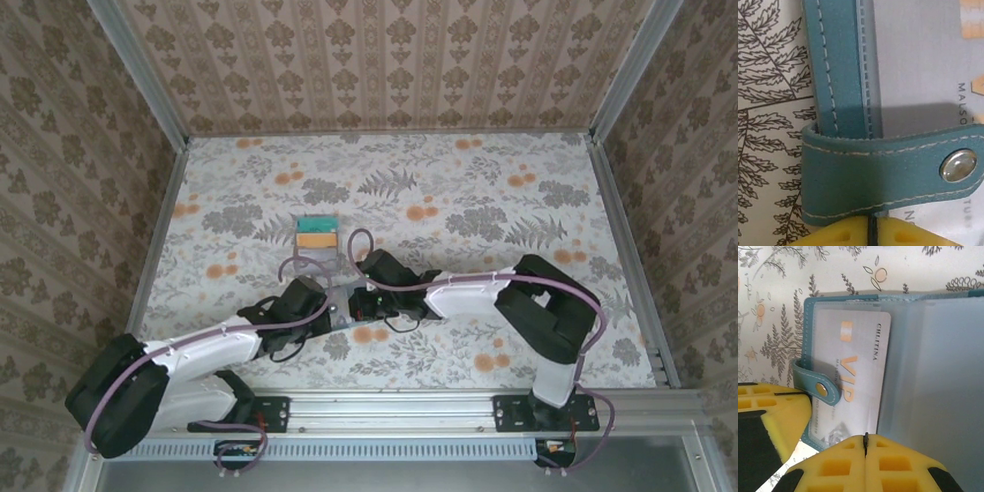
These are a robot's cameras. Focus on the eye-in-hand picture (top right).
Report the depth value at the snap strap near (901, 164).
~87 mm
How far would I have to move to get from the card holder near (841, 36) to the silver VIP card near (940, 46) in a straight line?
~25 mm
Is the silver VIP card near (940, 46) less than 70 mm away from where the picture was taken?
no
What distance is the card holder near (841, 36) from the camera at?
~86 mm
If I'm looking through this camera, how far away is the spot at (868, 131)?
~91 mm
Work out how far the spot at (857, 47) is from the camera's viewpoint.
~88 mm
